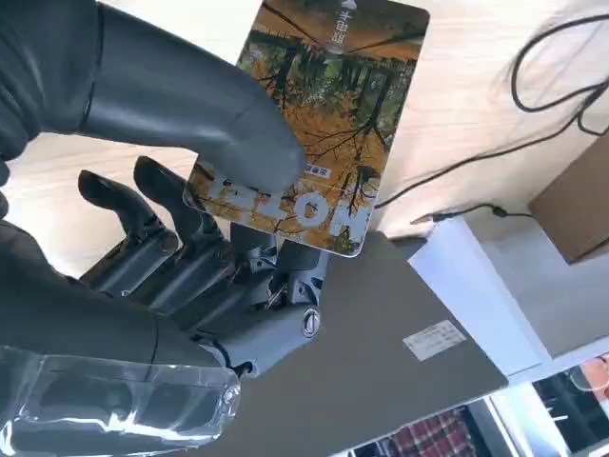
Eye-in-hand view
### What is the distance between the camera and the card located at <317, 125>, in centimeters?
Approximately 12.7 cm

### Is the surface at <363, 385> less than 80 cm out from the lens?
Yes

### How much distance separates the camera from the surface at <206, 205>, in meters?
Approximately 0.125 m

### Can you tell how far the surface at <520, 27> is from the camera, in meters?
Approximately 0.339 m

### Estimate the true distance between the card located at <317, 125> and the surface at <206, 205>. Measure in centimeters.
Approximately 4.2 cm

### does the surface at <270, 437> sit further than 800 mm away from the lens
No

